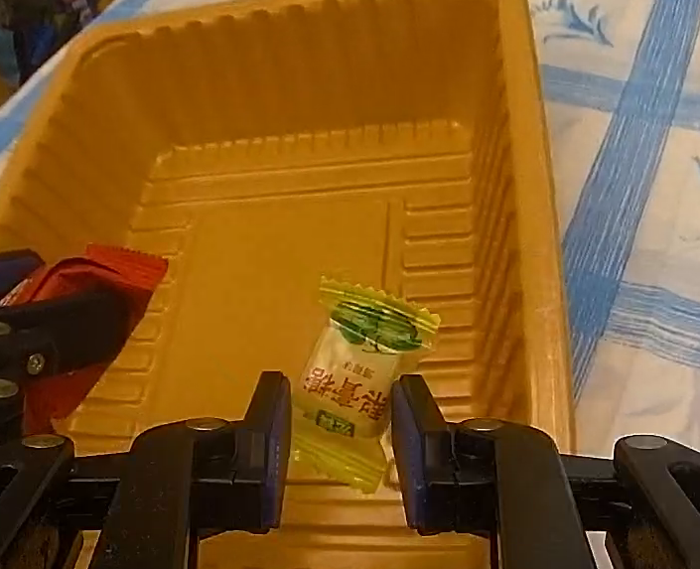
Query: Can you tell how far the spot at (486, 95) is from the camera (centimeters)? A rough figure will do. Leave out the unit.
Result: 30
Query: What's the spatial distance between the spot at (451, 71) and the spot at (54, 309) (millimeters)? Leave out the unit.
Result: 214
